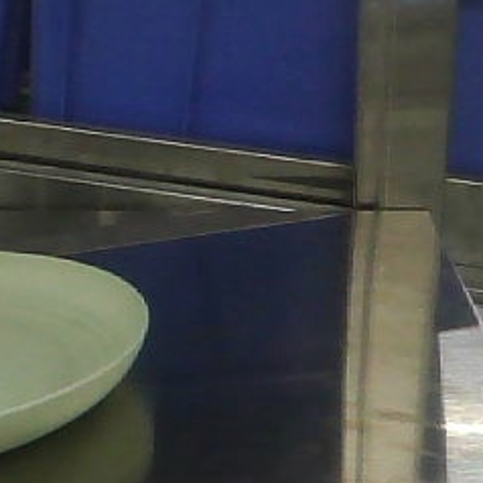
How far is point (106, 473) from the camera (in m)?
0.417
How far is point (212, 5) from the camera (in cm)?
76.7
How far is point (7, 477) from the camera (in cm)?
39.3
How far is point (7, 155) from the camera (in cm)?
78.7
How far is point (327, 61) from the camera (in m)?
0.775
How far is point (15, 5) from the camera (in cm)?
86.0
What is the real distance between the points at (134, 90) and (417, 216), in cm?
25.0
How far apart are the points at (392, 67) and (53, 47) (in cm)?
27.5
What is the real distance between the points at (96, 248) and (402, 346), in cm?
25.7
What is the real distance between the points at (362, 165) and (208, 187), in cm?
12.6
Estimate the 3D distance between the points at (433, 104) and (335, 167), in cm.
10.2
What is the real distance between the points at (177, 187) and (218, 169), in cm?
3.6
